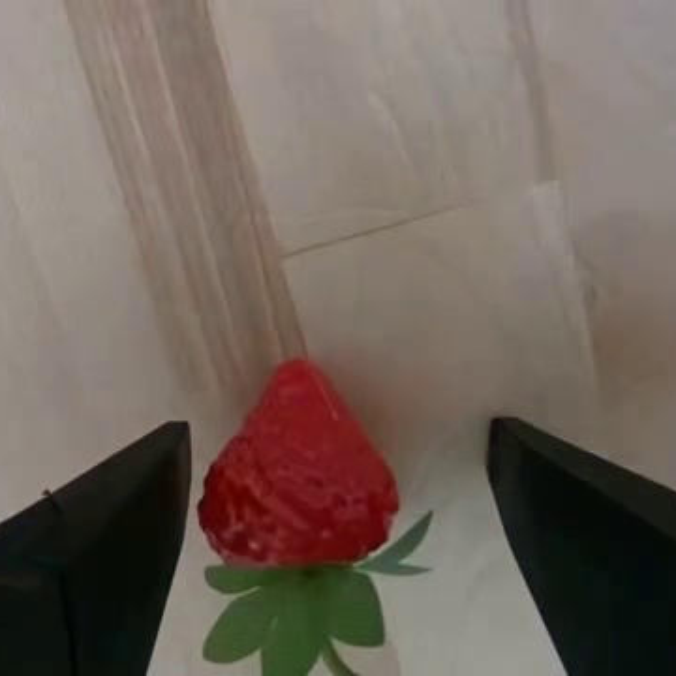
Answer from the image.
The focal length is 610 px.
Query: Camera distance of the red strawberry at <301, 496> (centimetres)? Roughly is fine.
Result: 9 cm.
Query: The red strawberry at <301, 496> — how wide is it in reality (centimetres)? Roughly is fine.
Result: 3 cm.
